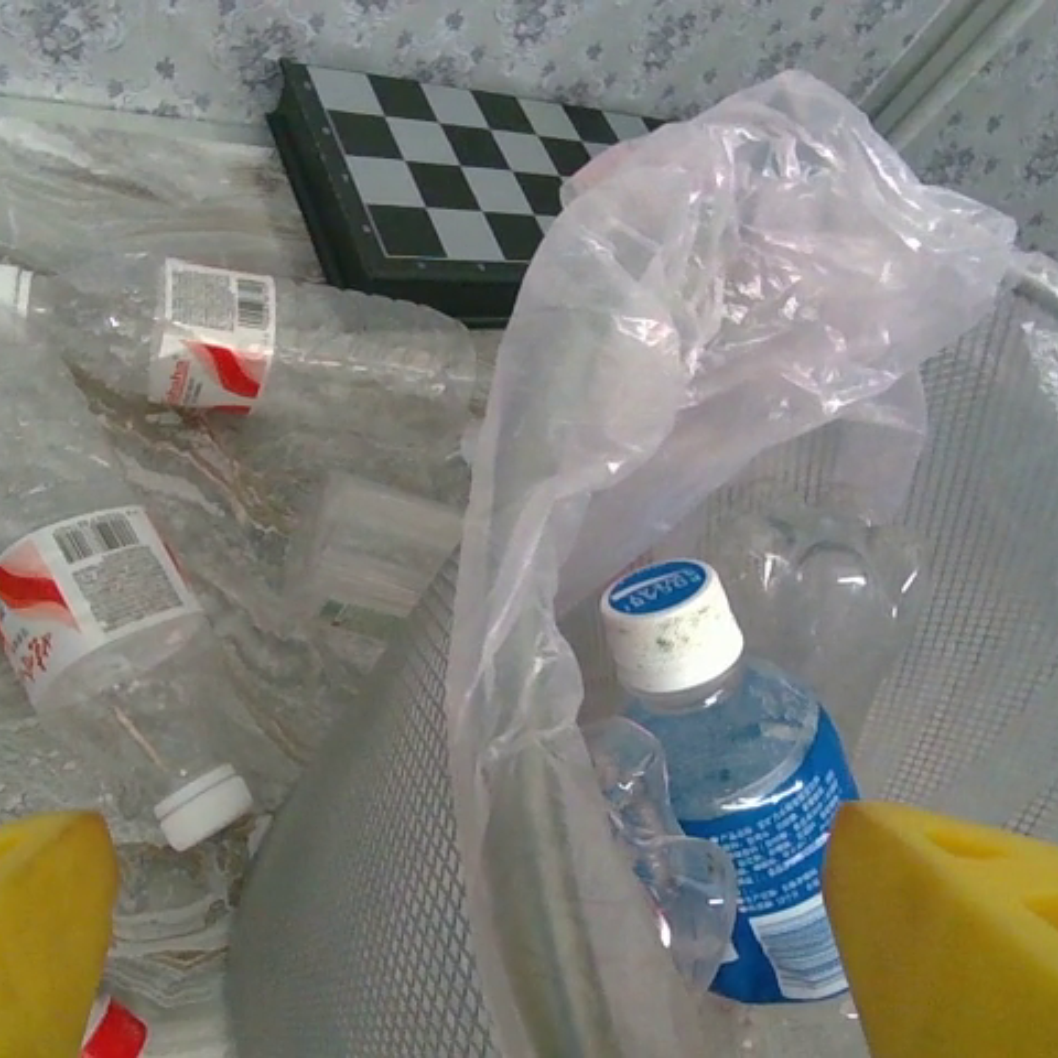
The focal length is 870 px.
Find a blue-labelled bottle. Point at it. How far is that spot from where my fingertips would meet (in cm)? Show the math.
Where the fingertips would meet: pixel (466, 855), depth ≈ 9.3 cm
Blue-labelled bottle: pixel (759, 770), depth ≈ 20.0 cm
Forward = object depth − fingertip depth = 20.0 − 9.3 = 10.7 cm
Right of the fingertips ≈ 7.0 cm
Down from the fingertips ≈ 2.1 cm
Straight-line distance = √(forward² + right² + down²) = √(10.7² + 7.0² + 2.1²) = 13.0 cm
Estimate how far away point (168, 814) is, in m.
0.302
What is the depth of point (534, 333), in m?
0.115
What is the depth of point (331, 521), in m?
0.381
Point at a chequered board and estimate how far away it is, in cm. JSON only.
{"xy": [459, 170], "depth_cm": 54.3}
